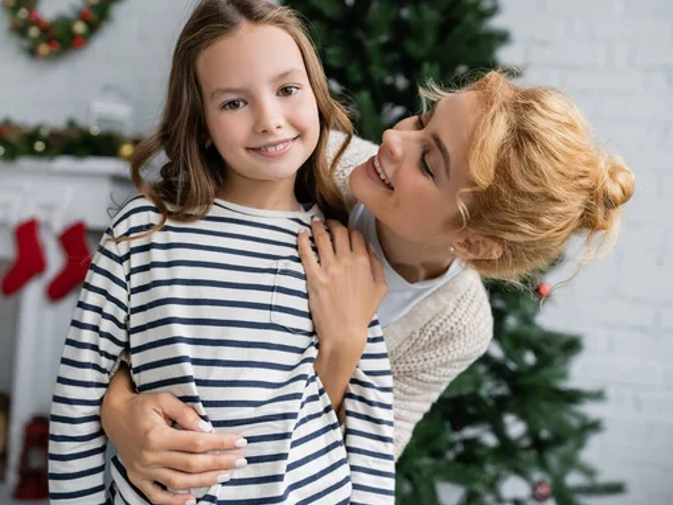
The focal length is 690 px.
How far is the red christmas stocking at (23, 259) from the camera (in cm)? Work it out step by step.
Edges: (31, 218), (11, 295)
Real size ≈ 24.8 cm
Size in pixels = √((31 − 11)² + (295 − 218)²) = 80 px
Distance = focal length × real size ÷ size in pixels = 690 × 24.8 ÷ 80 = 213.9 cm
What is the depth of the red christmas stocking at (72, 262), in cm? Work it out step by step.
Edges: (79, 221), (61, 299)
Real size ≈ 25.1 cm
Size in pixels = √((79 − 61)² + (299 − 221)²) = 80 px
Distance = focal length × real size ÷ size in pixels = 690 × 25.1 ÷ 80 = 216.5 cm
